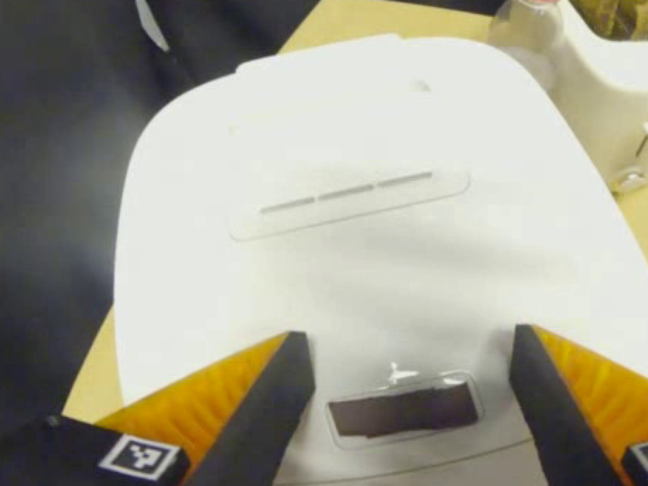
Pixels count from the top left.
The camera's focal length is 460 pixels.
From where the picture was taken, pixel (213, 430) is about 10.7 cm away.
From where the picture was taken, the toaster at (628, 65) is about 23.3 cm away.
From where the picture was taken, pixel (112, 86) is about 61.2 cm away.
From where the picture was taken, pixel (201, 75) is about 67.5 cm away.
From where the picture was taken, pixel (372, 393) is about 16.0 cm away.
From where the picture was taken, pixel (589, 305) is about 15.1 cm away.
